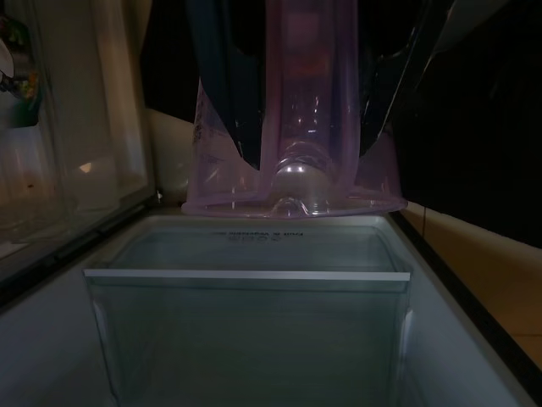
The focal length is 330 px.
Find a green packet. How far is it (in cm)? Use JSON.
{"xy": [19, 84], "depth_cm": 32.6}
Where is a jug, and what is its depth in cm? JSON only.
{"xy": [275, 131], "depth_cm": 9.1}
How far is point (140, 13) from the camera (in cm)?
62.1
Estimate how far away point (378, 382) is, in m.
0.48
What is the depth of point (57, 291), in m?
0.41
